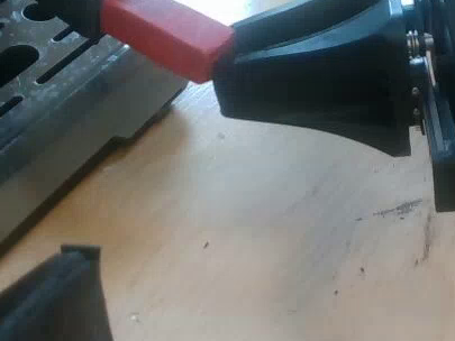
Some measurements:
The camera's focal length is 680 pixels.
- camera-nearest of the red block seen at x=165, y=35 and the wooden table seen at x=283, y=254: the red block
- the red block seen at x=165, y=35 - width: 2.4 centimeters
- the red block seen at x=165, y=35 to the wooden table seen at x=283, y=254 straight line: 16.4 centimeters
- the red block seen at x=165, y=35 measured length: 4.9 centimeters
